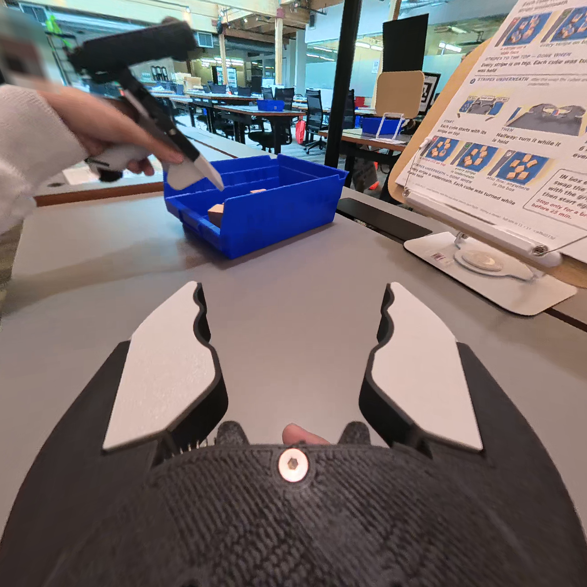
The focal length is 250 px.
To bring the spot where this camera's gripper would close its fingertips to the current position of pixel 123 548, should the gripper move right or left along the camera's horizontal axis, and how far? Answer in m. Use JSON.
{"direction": "left", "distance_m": 0.028}

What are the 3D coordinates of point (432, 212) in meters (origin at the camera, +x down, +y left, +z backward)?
(-0.118, -0.202, -0.358)

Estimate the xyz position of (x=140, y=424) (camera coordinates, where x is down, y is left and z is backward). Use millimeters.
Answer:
(32, 38, -61)

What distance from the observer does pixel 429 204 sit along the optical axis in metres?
0.351

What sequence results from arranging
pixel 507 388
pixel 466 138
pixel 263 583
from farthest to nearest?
pixel 466 138, pixel 507 388, pixel 263 583

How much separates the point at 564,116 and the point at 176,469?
0.449 m

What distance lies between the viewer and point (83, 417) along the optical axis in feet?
0.204

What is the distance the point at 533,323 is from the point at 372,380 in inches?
15.08

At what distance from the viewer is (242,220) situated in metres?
0.368

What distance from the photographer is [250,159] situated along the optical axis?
0.549 m

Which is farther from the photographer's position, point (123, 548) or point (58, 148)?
point (58, 148)

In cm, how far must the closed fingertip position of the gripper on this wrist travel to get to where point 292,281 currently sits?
22.3

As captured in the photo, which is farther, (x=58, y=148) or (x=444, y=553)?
(x=58, y=148)

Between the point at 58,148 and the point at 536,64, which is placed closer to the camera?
the point at 58,148

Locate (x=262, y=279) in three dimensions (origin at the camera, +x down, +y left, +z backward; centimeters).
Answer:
(-2.1, 4.6, -36.8)

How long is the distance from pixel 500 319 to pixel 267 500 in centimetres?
39.4

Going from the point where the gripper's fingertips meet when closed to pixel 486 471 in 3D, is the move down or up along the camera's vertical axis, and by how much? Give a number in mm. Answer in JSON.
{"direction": "down", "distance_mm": 45}

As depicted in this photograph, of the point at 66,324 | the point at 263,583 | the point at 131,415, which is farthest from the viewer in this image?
the point at 66,324

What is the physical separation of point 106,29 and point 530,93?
787.5 cm

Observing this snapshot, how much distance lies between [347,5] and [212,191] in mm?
653

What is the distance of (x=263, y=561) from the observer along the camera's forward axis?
0.127 ft

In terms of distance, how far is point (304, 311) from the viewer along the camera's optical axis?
0.317 metres

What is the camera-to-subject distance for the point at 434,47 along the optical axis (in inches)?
196.43

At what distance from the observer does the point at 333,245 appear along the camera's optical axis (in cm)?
46.1

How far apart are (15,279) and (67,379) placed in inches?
8.91

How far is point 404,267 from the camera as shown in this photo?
0.413 m

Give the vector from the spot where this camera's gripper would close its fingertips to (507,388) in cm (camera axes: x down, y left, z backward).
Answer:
(10.2, -21.3, -10.0)
